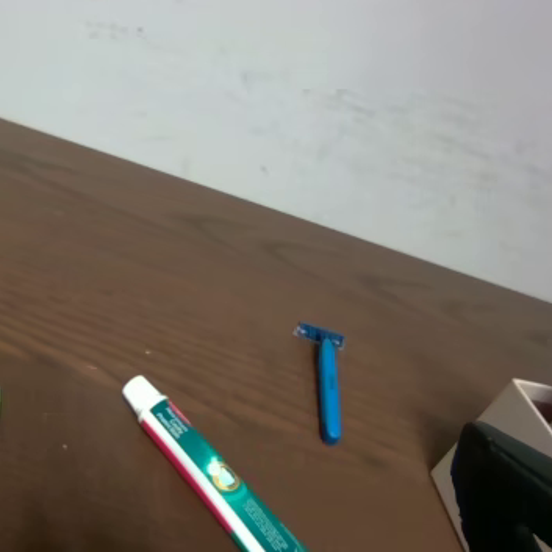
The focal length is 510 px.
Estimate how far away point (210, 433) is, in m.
0.309
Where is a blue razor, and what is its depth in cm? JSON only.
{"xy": [319, 335], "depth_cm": 41.0}
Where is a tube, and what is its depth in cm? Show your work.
Pixel: (244, 515)
Edge pixels: (193, 487), (223, 460)
Size in the image = sqrt((223 - 193)^2 + (487 - 460)^2) = 40 px
Real size ≈ 2.1 cm
Depth = focal length * real size / size in the image = 510 * 2.1 / 40 = 26.8 cm
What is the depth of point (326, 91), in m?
0.538
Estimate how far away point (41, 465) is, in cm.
26.0
